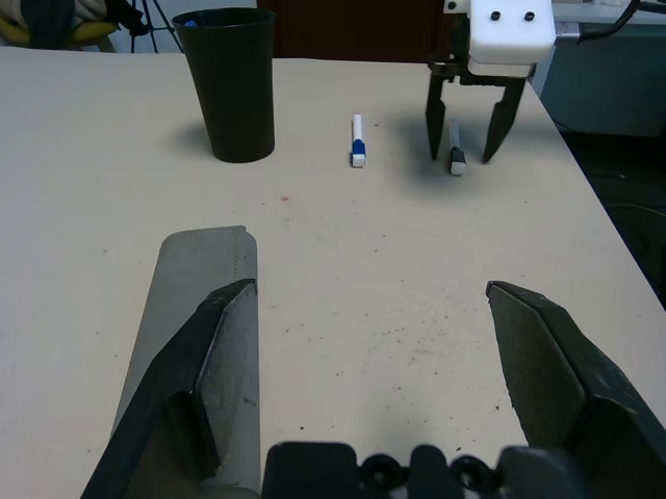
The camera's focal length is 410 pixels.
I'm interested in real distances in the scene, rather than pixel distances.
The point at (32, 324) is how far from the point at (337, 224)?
About 195mm apart.
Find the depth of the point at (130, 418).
Looks like 69mm.
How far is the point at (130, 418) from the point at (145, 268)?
~211mm
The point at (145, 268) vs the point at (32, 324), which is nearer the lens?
The point at (32, 324) is nearer.
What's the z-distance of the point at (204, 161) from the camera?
377mm or so.
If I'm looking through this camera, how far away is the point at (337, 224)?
I'd estimate 297mm.
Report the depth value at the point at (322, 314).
The point at (322, 314) sits about 229mm away.
